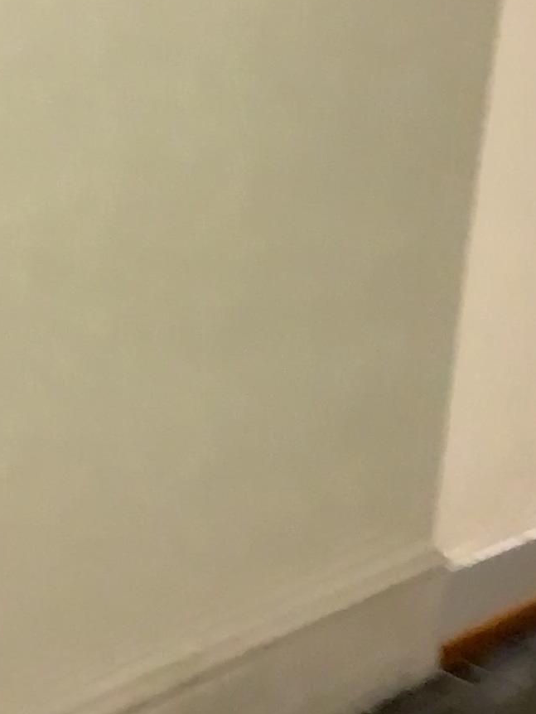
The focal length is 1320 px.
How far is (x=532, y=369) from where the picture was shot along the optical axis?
307cm

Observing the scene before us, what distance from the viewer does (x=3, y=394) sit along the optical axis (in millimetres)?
1857

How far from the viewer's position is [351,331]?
247cm

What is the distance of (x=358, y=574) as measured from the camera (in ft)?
8.85

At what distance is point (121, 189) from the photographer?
1926 millimetres

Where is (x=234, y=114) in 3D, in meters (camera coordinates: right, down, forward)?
(-0.05, -0.38, 2.07)

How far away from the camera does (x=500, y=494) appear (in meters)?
3.11

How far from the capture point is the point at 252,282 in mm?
2206

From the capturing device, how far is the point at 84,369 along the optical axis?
6.45 feet

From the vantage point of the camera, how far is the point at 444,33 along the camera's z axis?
8.13 feet
